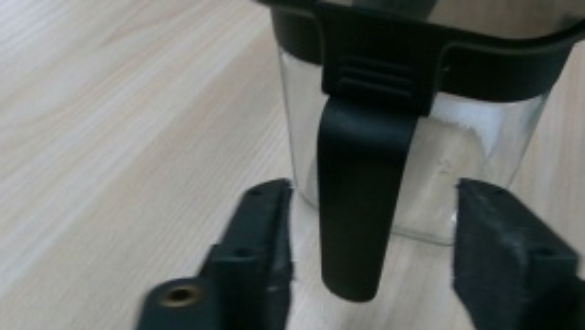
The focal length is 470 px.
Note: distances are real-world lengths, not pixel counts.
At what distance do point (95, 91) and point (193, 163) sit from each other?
72 millimetres

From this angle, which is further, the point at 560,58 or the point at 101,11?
the point at 101,11

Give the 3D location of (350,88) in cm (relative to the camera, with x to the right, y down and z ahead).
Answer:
(1.2, -1.6, 9.6)

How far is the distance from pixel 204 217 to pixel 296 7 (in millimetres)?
103

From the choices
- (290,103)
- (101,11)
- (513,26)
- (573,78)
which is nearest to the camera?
(513,26)

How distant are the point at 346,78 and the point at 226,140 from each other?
4.35 inches

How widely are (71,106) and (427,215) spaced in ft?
0.547

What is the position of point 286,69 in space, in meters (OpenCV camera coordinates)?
(-0.001, -0.026, 0.132)

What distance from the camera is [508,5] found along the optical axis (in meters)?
0.071

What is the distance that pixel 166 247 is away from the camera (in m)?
0.166

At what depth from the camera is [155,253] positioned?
16.5 centimetres

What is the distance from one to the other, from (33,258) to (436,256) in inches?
5.47

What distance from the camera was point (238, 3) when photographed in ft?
0.891

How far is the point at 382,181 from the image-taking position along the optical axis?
3.79 inches

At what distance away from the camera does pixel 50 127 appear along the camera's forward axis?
0.697 feet

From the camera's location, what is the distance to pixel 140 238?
0.169 m

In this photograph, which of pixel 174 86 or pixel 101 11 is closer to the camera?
pixel 174 86

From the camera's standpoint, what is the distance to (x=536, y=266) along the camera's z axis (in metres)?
0.066

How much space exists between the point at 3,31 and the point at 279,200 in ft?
0.802

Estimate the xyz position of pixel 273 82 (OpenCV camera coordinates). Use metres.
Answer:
(-0.009, -0.039, 0.222)

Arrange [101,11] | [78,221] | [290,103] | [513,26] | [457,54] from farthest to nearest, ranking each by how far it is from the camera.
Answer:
[101,11] → [78,221] → [290,103] → [457,54] → [513,26]

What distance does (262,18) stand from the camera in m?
0.260
